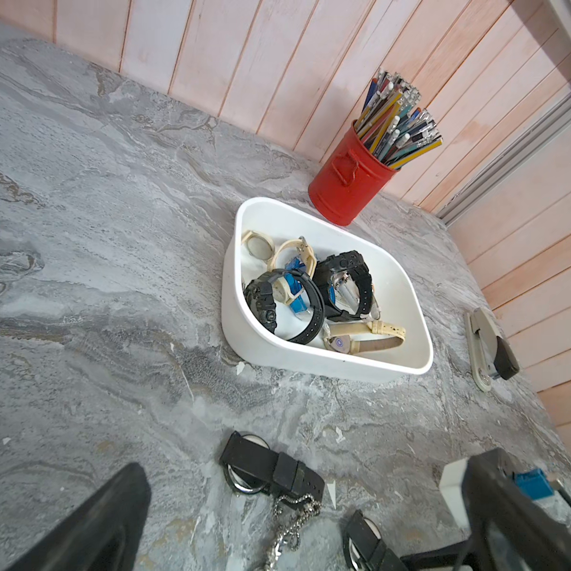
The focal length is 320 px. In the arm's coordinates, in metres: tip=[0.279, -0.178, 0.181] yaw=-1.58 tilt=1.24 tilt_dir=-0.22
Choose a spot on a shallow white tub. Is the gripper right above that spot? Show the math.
Shallow white tub: at (291, 356)
Where the gripper would land: (164, 533)
Gap right in the picture ~ 0.060 m
Gap up in the picture ~ 0.114 m
Picture right, in the arm's axes = (cos(yaw), sin(yaw)) = (cos(-1.58), sin(-1.58)) = (-0.009, -1.000)
Picture up, in the arm's axes = (-sin(yaw), cos(yaw)) = (1.000, -0.009)
Move = gap right * picture right + gap up * picture up = 0.060 * (-0.009, -1.000) + 0.114 * (1.000, -0.009) = (0.113, -0.061) m
Target = tip + move = (0.279, -0.178) + (0.113, -0.061) = (0.392, -0.239) m
Distance to move = sqrt(0.113**2 + (-0.061)**2) = 0.128 m
Lined up (within 0.02 m)? 0.128 >= 0.02, so no
